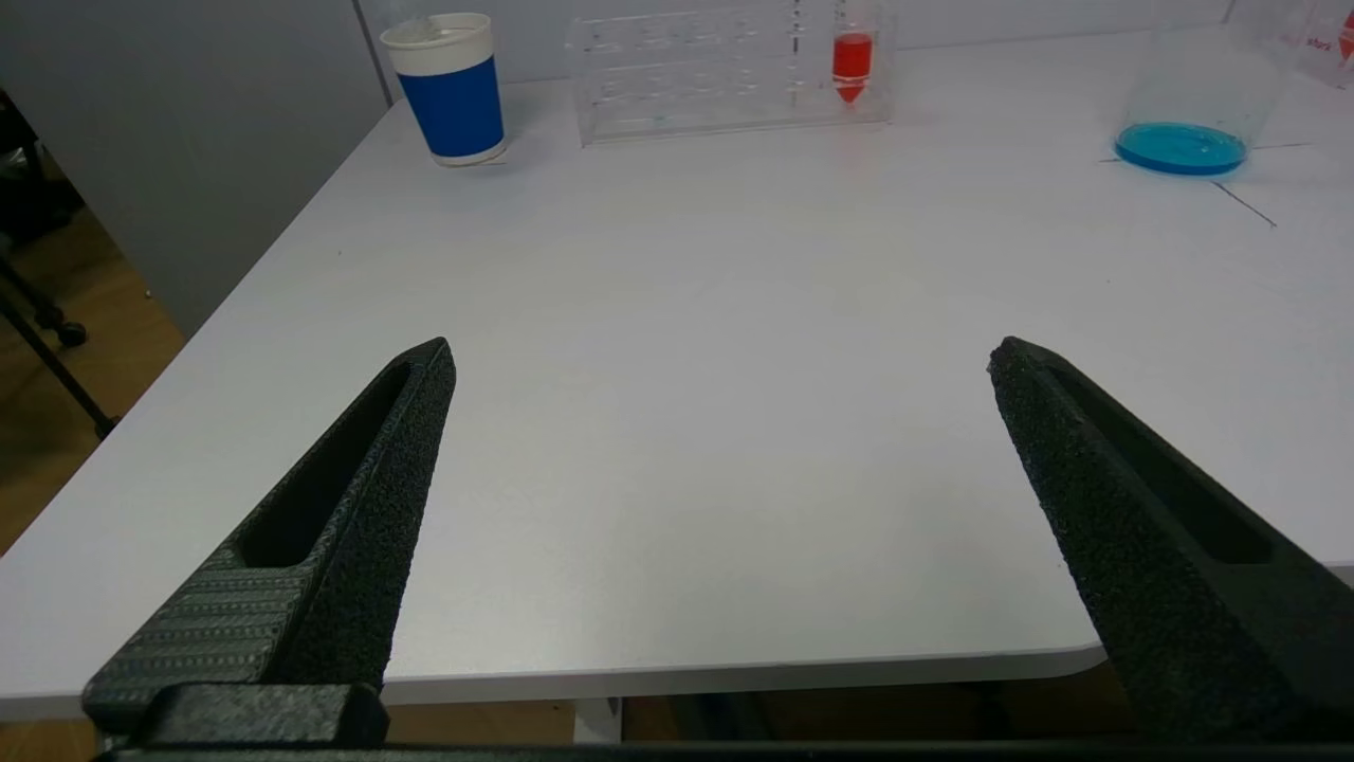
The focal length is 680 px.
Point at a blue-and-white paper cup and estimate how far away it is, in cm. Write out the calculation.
Pixel: (450, 85)
Edges: (405, 97), (498, 83)
Size in the image = sqrt((498 - 405)^2 + (97 - 83)^2) = 94 px
Real size: about 6.8 cm
Distance from the camera = focal length * real size / size in the image = 680 * 6.8 / 94 = 49.2 cm
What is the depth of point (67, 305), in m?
2.088
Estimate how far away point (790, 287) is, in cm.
37.0
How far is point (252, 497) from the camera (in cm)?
28.9
